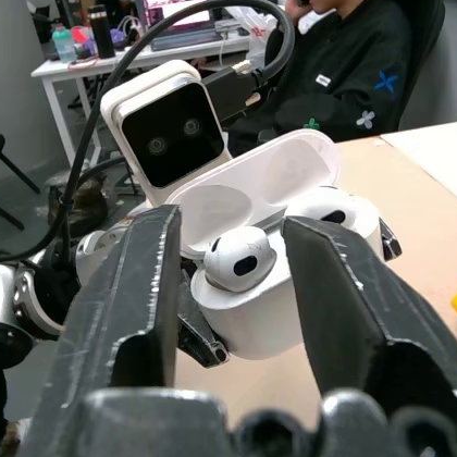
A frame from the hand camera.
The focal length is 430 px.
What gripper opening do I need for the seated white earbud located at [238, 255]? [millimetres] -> roughly 22 mm
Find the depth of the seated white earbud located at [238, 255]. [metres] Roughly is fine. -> It's about 0.13 m away.
